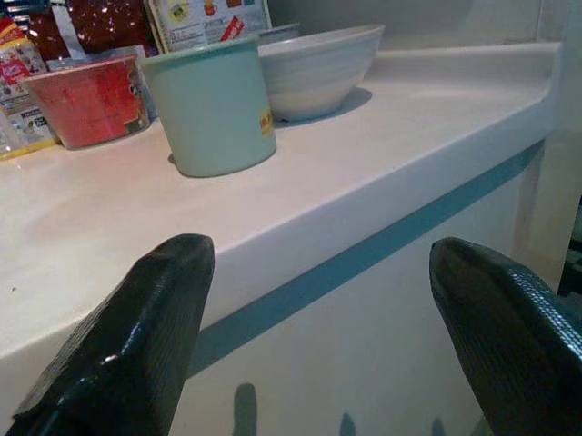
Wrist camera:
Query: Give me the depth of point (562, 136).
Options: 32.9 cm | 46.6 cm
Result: 32.9 cm
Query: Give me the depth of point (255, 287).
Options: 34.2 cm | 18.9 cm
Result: 18.9 cm
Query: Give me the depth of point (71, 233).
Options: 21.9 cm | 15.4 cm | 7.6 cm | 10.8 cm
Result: 21.9 cm
